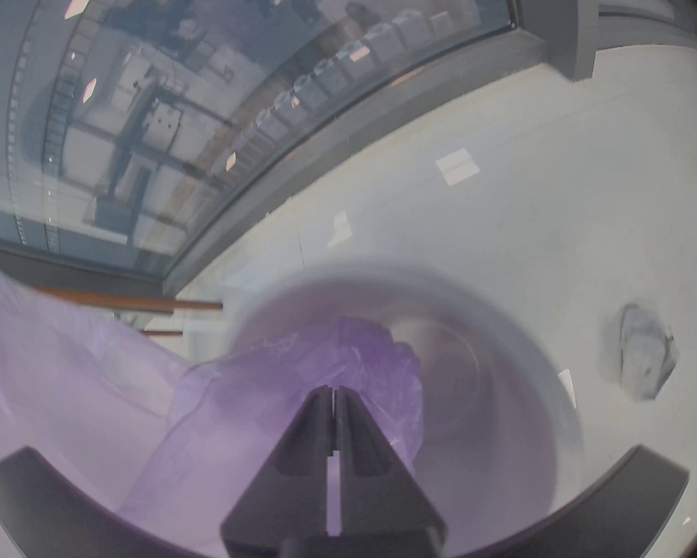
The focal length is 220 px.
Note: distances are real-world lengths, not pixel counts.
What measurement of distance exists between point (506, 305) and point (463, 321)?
6.2cm

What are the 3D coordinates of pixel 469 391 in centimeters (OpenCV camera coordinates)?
(16.7, 15.2, 26.1)

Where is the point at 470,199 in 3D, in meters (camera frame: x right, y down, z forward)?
(0.177, -0.113, 0.288)

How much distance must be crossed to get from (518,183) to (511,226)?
0.064m

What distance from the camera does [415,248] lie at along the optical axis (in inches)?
12.52

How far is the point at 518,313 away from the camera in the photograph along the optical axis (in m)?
0.247

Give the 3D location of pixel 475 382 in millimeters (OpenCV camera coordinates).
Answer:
(172, 138, 259)

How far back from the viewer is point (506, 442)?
0.702ft

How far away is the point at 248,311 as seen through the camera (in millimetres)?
498

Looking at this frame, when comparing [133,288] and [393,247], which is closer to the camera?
[393,247]

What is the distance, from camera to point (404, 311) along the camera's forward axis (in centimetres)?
31.5

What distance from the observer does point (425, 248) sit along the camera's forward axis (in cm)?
31.2

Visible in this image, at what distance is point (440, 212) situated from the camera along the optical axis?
1.005ft

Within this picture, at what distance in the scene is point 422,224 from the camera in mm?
317

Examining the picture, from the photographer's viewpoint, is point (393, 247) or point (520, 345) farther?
point (393, 247)

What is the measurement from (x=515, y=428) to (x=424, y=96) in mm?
534

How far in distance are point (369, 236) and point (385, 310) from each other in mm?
121

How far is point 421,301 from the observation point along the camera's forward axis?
0.306 meters

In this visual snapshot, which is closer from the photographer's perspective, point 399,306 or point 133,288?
point 399,306

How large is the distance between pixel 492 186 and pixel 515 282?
0.137 meters

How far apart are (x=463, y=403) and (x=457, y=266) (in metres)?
0.191

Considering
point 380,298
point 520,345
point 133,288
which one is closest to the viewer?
point 520,345

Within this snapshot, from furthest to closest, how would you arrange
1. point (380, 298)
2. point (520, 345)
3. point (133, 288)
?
point (133, 288) > point (380, 298) > point (520, 345)
